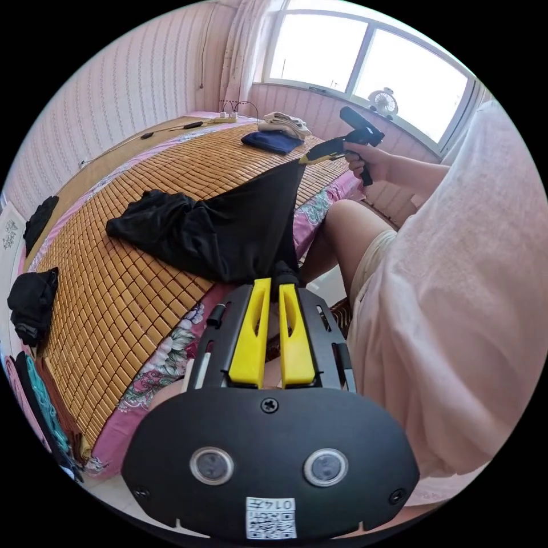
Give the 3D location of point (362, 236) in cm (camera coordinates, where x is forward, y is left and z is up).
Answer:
(36.9, -22.2, 11.2)

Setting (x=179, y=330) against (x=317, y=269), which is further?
(x=317, y=269)

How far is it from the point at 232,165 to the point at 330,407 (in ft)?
2.403

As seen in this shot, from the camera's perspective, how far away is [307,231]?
472mm

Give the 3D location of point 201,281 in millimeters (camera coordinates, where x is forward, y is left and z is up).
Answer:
(318, 157, -1)

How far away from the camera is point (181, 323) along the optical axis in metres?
0.278

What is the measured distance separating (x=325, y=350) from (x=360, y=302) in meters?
0.224

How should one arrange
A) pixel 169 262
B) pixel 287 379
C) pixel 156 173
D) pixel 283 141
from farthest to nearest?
pixel 283 141, pixel 156 173, pixel 169 262, pixel 287 379

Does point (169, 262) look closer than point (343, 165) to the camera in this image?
Yes

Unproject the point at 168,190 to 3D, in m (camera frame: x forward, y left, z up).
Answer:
(0.437, 0.375, 0.315)

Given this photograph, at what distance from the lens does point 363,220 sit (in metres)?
0.396

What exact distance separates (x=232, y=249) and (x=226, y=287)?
0.260ft

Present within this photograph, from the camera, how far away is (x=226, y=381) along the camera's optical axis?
0.060 metres

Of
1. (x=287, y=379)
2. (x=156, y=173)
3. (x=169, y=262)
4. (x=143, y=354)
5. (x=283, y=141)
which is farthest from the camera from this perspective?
(x=283, y=141)

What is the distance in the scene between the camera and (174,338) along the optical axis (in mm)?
266

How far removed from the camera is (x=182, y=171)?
493 mm

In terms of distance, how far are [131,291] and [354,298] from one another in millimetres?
506

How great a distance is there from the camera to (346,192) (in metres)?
0.648

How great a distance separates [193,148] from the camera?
60.1cm

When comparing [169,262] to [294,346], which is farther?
[169,262]

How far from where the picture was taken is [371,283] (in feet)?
0.809

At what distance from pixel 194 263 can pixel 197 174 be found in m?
0.421

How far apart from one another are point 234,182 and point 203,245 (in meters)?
0.311
